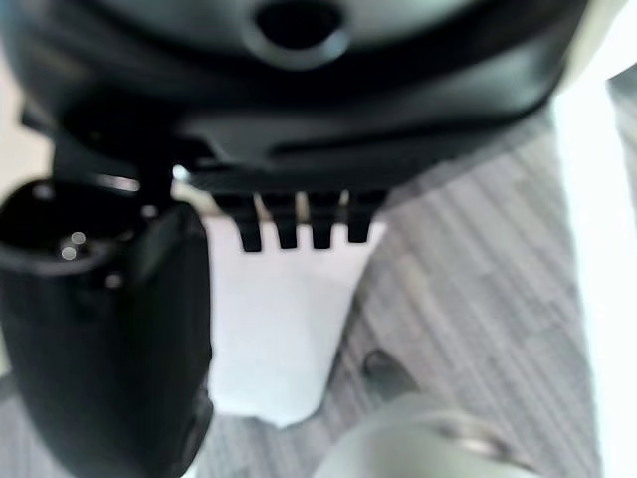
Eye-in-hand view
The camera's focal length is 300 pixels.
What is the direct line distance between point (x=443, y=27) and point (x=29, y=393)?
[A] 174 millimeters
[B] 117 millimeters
B
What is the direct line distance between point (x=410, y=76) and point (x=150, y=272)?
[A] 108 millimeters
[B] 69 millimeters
B
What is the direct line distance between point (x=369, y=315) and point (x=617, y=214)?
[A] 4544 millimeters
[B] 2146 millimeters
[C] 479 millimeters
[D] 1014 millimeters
C
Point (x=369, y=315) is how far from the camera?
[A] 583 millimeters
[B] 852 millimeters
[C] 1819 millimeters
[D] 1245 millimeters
A
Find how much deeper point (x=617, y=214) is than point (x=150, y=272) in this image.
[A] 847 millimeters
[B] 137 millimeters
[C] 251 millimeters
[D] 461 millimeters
D
